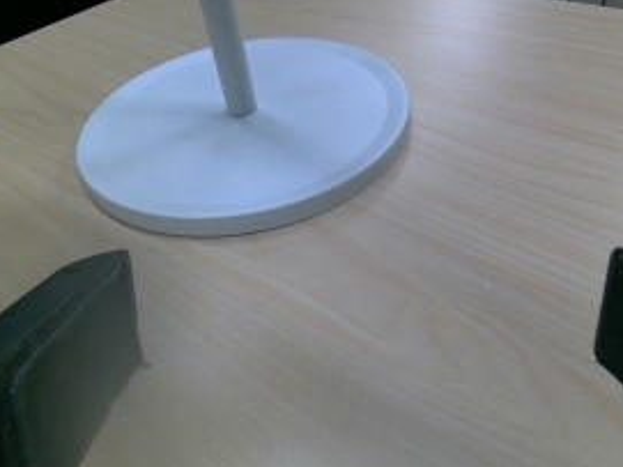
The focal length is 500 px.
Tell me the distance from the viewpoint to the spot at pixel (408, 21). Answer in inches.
16.4 inches
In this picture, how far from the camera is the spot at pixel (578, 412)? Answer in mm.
168 millimetres
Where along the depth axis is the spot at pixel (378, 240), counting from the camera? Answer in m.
0.238 metres
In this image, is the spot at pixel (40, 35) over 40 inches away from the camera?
no
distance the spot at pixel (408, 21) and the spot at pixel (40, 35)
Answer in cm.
35.5 centimetres
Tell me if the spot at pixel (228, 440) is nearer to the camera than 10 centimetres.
no
